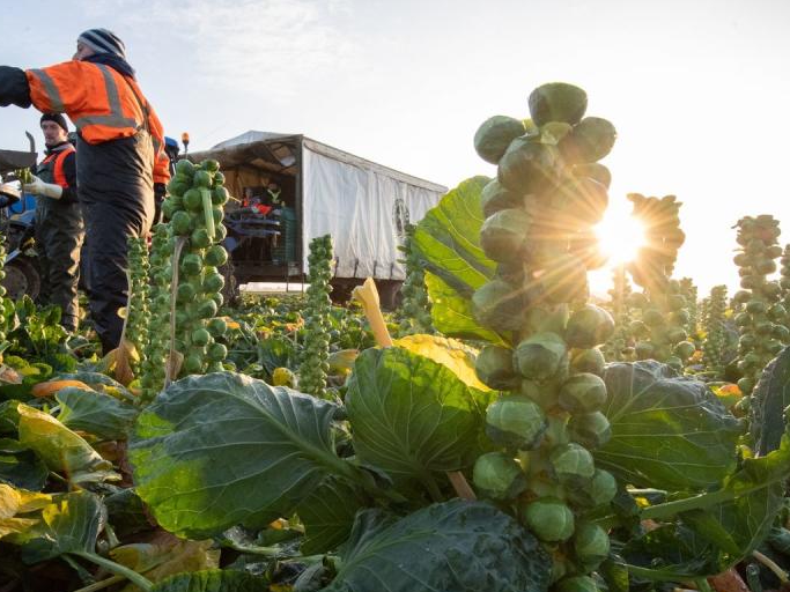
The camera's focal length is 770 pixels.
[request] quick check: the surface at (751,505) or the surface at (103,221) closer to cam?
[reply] surface at (751,505)
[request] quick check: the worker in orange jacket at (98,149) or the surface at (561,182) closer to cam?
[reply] surface at (561,182)
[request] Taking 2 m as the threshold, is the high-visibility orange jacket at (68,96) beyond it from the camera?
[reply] Yes
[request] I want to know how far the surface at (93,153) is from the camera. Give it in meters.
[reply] 3.92
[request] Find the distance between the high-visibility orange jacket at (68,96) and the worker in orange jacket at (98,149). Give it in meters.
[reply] 0.29
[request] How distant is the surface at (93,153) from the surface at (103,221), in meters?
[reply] 0.36
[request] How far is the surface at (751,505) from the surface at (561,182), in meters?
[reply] 0.55
